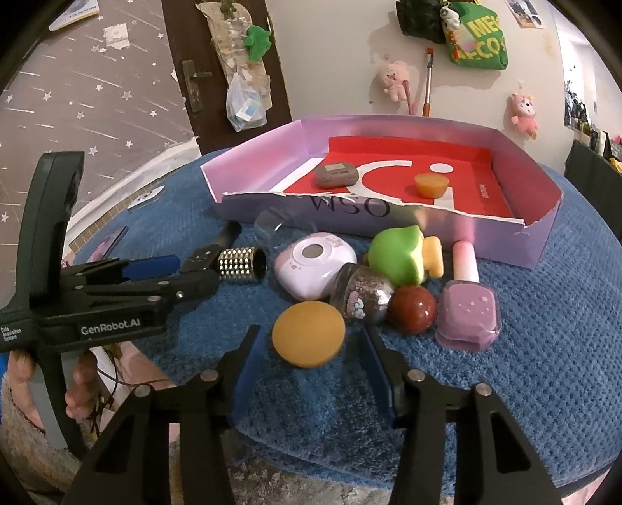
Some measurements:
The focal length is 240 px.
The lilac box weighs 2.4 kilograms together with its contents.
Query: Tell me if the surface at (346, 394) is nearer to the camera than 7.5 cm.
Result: No
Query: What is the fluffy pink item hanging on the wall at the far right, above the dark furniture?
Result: A pink plush toy.
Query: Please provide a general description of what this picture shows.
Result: A hand-held gripper is positioned over a blue textured surface holding an open lilac box with a red interior and an assortment of small colourful objects, in a room with a door and wall decorations.
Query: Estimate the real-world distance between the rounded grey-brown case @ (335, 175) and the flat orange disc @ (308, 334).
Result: That's roughly 19.6 cm.
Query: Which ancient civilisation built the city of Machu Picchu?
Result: Machu Picchu was built by the Inca civilisation.
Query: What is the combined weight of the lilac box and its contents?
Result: The lilac box and its contents weigh 2.4 kilograms.
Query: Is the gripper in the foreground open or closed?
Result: It is open.
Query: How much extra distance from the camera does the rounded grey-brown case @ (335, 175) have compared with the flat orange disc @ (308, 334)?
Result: by 13.6 cm
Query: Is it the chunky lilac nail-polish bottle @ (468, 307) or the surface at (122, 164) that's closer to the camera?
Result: That would be the chunky lilac nail-polish bottle @ (468, 307).
